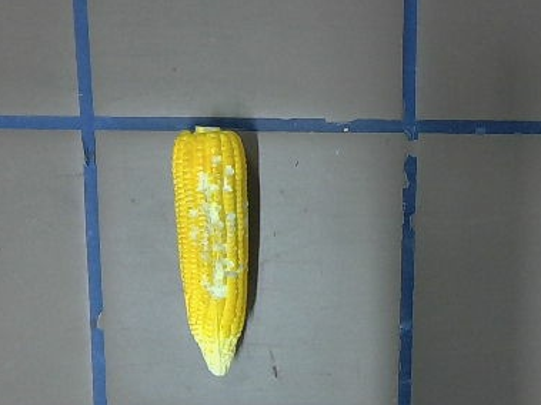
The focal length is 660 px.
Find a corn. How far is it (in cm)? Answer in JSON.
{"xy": [209, 156], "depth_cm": 44.8}
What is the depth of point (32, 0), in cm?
47.4
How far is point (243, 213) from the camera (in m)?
0.465
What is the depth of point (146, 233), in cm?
50.3
